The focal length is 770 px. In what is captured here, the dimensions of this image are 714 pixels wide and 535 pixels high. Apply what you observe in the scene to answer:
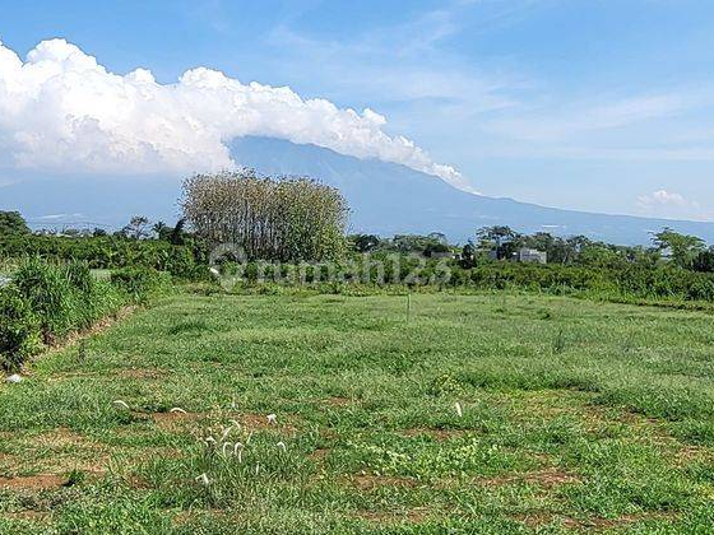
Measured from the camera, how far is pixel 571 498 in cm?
536

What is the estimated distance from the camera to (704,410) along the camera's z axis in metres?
8.06

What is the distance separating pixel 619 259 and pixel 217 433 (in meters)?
35.7

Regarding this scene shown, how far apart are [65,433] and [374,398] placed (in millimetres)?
3312

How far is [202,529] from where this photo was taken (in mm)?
4455

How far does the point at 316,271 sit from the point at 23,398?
2292cm

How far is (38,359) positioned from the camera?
436 inches

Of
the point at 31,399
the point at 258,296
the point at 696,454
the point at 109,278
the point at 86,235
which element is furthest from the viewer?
the point at 86,235

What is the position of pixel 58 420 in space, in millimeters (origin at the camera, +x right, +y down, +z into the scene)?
(-2897, 1489, 7356)

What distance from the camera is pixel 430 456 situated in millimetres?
6165

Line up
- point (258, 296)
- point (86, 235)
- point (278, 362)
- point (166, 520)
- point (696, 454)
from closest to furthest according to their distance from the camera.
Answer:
point (166, 520), point (696, 454), point (278, 362), point (258, 296), point (86, 235)

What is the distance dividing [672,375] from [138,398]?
7.14m

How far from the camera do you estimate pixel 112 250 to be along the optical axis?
3364 centimetres

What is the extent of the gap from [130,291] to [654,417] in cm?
1632

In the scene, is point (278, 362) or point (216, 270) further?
point (216, 270)

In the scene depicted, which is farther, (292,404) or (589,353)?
(589,353)

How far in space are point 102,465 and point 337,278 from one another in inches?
991

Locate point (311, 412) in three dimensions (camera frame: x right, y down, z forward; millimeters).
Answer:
(-470, 1497, 7945)

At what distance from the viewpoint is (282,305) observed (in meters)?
22.6

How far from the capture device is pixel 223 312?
1914 centimetres

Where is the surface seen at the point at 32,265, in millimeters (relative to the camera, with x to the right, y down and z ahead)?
(-5184, -30, 12115)

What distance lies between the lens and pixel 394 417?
767 cm
